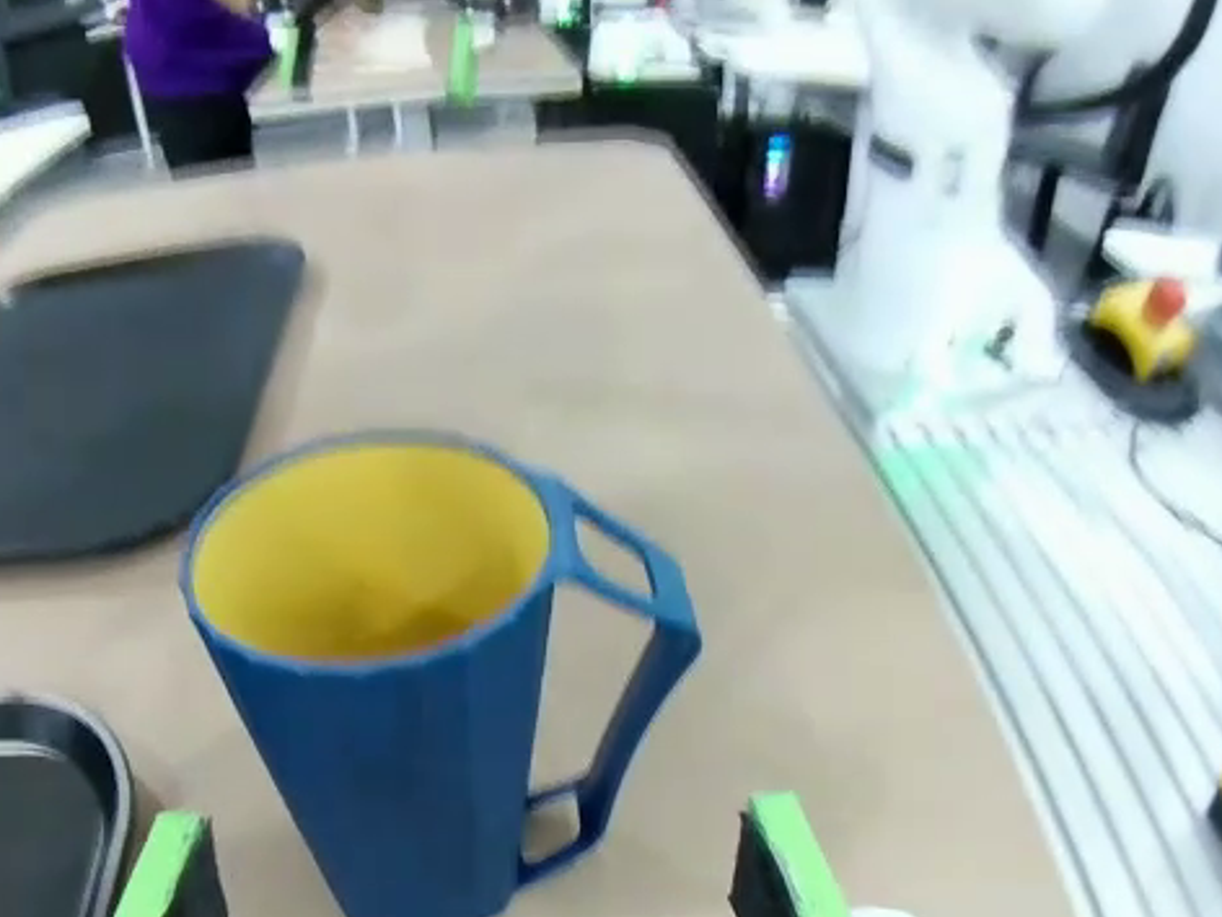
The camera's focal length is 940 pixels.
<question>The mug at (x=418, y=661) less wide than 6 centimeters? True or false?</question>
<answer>false</answer>
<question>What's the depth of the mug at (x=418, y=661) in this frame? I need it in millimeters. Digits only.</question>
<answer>164</answer>
